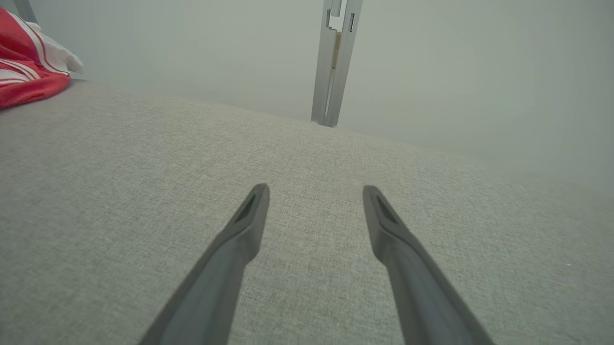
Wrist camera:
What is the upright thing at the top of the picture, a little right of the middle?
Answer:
A grey metal post
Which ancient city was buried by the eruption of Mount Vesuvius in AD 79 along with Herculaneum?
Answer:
Pompeii
is the grey metal post near [333, 62] more distant from the lens than point [174, 201]
Answer:
yes
please estimate depth for point [435, 86]
Answer:
~21.0 inches
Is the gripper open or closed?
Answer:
The gripper is open, with a gap between its two fingers.
Looking at this photo, what's the depth of point [419, 281]?
Answer:
~2.5 inches
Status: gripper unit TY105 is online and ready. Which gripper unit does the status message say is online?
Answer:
The status message says gripper unit TY105 is online.
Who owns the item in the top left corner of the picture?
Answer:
I can't tell from the photo who owns it.
